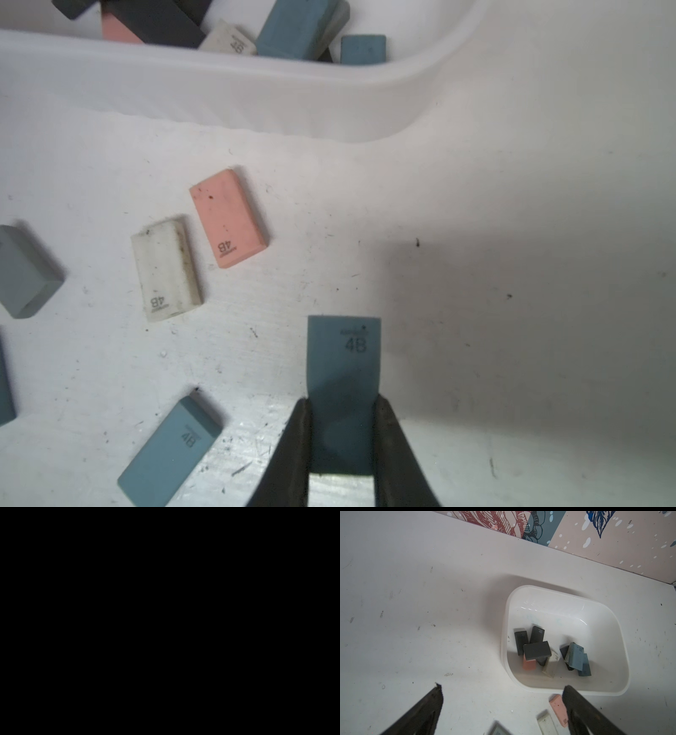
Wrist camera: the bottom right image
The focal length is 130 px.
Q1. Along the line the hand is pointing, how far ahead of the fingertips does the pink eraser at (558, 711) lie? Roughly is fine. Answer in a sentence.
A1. The pink eraser at (558, 711) lies ahead of the gripper tips, along the gripper axis, by 7 centimetres.

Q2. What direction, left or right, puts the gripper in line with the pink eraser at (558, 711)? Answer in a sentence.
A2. To center on the pink eraser at (558, 711), the arm must translate right.

